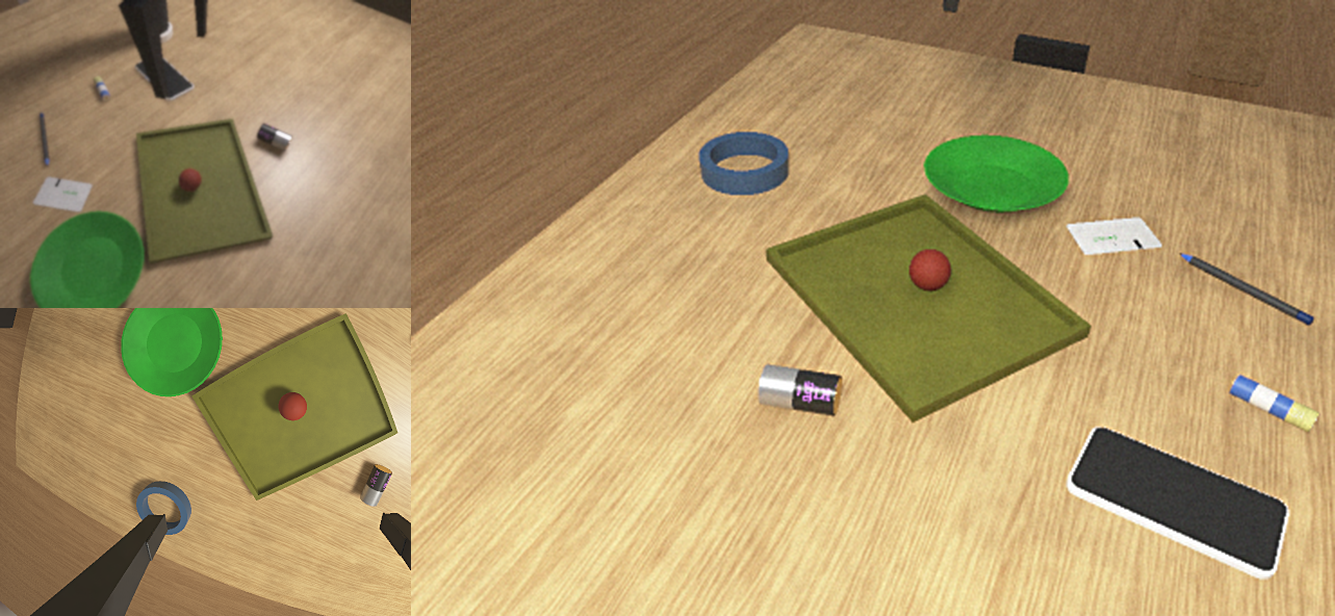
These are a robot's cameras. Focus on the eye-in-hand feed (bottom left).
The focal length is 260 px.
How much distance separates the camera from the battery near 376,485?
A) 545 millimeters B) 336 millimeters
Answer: B) 336 millimeters
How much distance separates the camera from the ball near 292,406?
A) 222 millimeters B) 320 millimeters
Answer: B) 320 millimeters
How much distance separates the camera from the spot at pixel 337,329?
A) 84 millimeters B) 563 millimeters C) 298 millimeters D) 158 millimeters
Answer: C) 298 millimeters
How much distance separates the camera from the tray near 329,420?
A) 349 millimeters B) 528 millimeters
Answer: A) 349 millimeters
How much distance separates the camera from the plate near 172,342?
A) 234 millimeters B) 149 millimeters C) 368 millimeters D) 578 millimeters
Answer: C) 368 millimeters
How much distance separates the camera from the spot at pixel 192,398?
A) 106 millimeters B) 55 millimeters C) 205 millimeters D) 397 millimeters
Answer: D) 397 millimeters
